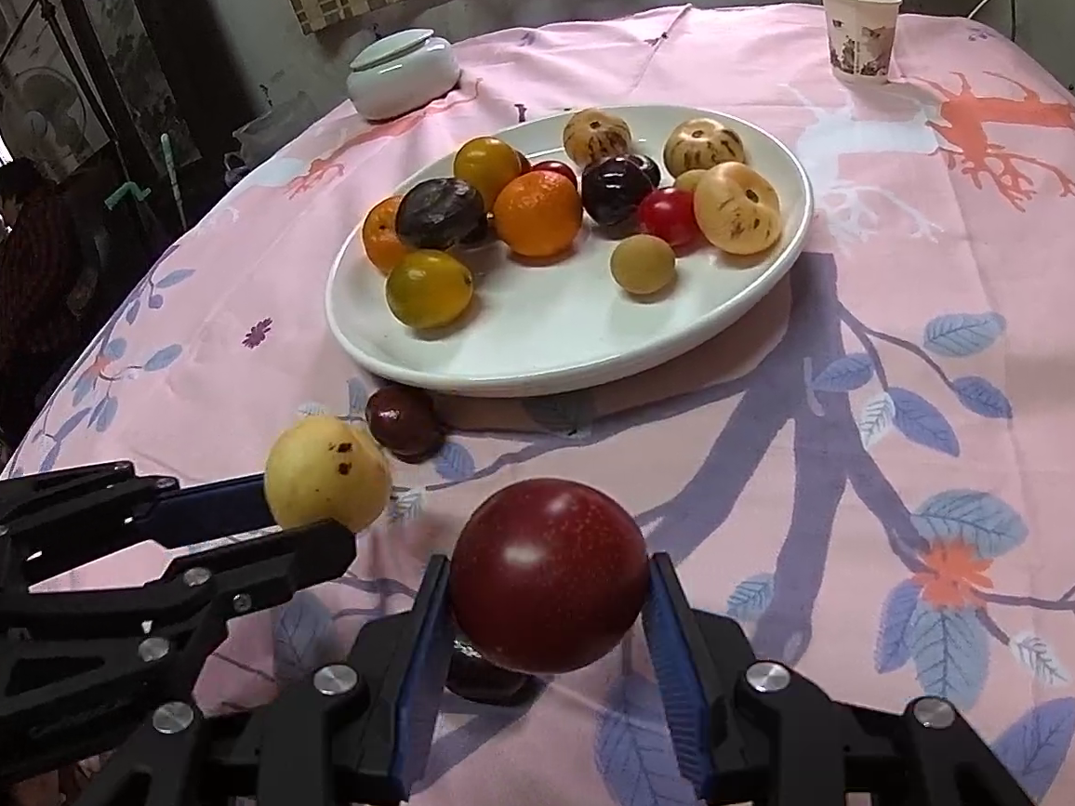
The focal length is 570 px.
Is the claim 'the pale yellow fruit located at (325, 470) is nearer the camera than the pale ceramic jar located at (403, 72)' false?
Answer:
no
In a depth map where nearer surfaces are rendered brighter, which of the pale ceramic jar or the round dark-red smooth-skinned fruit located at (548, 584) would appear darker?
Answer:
the pale ceramic jar
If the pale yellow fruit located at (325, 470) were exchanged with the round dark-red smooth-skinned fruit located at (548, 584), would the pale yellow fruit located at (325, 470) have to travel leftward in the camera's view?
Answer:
no
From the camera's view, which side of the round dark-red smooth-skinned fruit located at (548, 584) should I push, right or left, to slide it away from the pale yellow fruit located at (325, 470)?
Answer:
left
